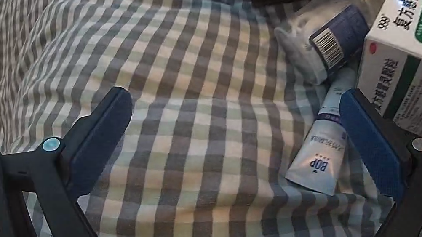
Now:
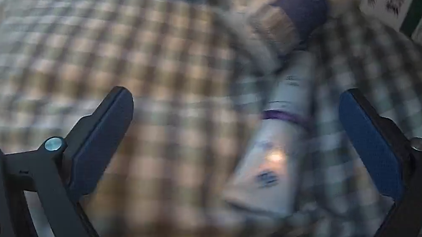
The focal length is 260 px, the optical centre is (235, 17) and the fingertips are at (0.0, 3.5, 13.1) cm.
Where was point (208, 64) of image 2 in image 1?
[270, 74]
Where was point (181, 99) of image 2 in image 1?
[249, 101]
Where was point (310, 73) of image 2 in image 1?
[351, 85]
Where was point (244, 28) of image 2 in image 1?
[300, 46]
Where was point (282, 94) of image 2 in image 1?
[331, 101]
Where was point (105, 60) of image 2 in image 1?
[183, 65]
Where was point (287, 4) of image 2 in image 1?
[335, 27]
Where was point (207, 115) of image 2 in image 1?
[273, 113]
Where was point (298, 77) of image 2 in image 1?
[343, 88]
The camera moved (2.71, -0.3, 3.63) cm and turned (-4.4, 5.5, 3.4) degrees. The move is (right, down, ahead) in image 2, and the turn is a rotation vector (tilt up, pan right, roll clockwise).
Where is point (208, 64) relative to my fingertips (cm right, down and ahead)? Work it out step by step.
In image 1: (270, 74)
Lens distortion: small
Corrected for the turn = (270, 74) rotated by (4.4, -5.5, -3.4) degrees = (247, 52)
Parallax in x = 247 − 208 = 39 px
Pixels from centre = 247 − 235 = 12 px
Depth = (focal length × move right − pixels from centre × move ahead) ÷ parallax = (260 × 2.71 − 12 × 3.63) ÷ 39 = (704.6 − 43.56) ÷ 39 = 661.04 ÷ 39 = 16.9 cm
Right of the camera = (x − centre x) × depth ÷ focal length = (208 − 235) × 16.9 ÷ 260 = -1.8 cm
Down from the camera = (y − centre y) × depth ÷ focal length = (64 − 17) × 16.9 ÷ 260 = 3.1 cm
Offset = (right, down, depth) − fingertips = (-1.8, 3.1, 16.9) − (0.0, 3.5, 13.1) = (-1.8, -0.4, 3.8) cm
Between the fingers? no
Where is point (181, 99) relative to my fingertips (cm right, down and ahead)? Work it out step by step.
In image 1: (249, 101)
Lens distortion: too large to triangulate
Estimated depth ≈ 14.8 cm
Right of the camera ≈ -3.2 cm
Down from the camera ≈ 4.9 cm
Offset = (right, down, depth) − fingertips = (-3.2, 4.9, 14.8) − (0.0, 3.5, 13.1) = (-3.2, 1.4, 1.7) cm
Between the fingers? no
